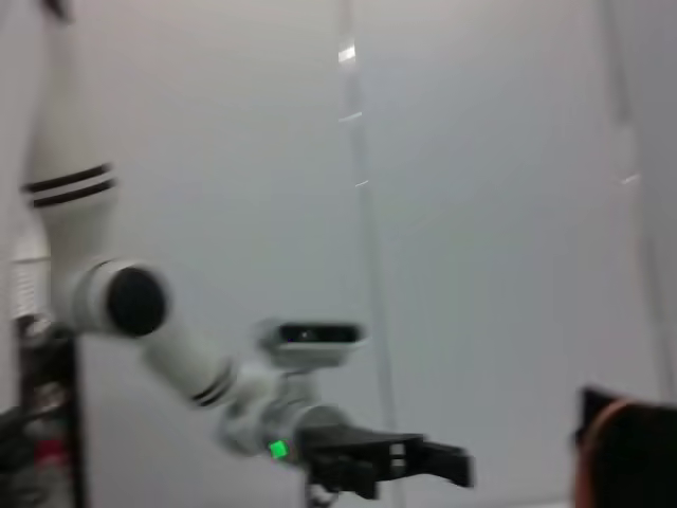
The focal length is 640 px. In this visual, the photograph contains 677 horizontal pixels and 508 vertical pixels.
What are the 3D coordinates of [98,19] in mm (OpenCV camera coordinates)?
(-331, -317, 868)

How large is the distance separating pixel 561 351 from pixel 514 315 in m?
0.082

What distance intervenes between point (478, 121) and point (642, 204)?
0.258m

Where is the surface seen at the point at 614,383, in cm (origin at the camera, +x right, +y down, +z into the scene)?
(37.4, 17.9, 90.1)

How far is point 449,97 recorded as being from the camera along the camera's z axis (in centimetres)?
91.0

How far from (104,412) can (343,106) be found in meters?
0.514

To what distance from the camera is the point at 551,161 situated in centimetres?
91.6

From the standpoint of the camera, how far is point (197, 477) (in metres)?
0.830

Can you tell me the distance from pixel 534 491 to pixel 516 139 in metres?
0.489

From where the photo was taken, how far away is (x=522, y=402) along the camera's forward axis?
0.889 m

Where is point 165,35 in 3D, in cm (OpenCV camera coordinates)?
(-24.4, -29.8, 87.5)

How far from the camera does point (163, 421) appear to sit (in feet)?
2.728

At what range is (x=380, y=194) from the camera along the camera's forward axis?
2.917 ft

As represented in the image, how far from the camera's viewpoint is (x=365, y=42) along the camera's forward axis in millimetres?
904

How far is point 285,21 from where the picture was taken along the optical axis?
2.936 ft

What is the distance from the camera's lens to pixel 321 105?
0.890 metres

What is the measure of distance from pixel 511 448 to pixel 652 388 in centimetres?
21.7

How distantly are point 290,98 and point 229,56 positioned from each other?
101 millimetres
